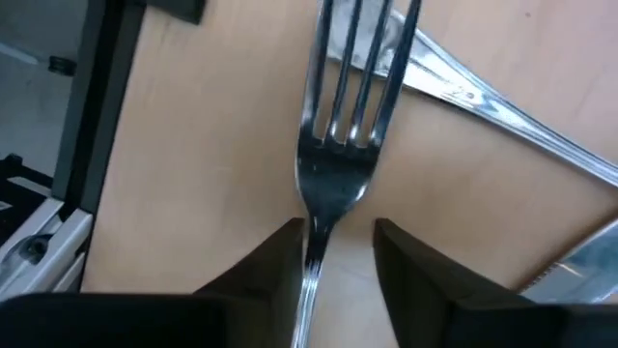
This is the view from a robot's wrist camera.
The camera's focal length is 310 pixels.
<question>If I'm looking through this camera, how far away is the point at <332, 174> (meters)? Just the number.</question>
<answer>0.099</answer>
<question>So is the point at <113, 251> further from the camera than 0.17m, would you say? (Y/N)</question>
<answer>N</answer>
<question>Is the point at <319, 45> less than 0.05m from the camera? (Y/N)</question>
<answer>N</answer>
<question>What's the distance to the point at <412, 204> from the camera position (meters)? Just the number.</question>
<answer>0.102</answer>
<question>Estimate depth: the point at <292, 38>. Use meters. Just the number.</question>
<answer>0.095</answer>
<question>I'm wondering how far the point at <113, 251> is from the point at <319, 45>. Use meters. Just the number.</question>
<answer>0.108</answer>
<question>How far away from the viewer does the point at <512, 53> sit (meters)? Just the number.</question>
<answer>0.086</answer>
